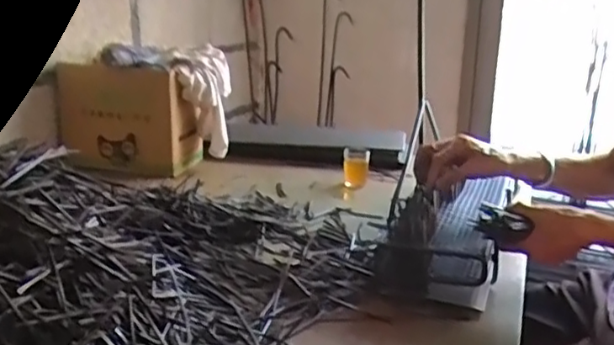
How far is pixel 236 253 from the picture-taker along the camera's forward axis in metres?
1.03

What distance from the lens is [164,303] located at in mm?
650

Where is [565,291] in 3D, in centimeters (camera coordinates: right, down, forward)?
(46.3, 21.3, 112.6)

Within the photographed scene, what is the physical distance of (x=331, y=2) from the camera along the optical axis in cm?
204.2

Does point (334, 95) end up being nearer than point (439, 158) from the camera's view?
No

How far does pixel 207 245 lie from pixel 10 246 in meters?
0.40

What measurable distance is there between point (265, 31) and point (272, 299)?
1.52 m

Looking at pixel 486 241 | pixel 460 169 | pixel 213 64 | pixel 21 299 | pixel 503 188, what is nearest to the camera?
pixel 21 299

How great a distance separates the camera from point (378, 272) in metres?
0.91

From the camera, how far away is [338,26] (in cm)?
209.6

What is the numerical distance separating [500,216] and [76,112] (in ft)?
3.41

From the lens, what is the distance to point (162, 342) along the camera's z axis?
0.61 metres

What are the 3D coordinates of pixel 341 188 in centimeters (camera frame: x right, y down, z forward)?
(7.8, 3.7, 141.2)

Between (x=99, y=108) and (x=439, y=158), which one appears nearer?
(x=439, y=158)

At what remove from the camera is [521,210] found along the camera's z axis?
82.0 centimetres

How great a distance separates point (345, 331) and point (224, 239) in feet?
1.06

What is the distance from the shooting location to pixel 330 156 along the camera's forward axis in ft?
4.97

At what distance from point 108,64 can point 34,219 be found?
83.4 cm

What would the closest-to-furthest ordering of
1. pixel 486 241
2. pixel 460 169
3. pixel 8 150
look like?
pixel 8 150
pixel 486 241
pixel 460 169

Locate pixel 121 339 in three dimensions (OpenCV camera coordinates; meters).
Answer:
(-0.176, 0.159, 0.598)

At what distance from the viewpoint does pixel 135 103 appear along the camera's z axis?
1418mm

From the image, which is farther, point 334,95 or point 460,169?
point 334,95

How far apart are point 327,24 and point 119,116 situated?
0.91 metres
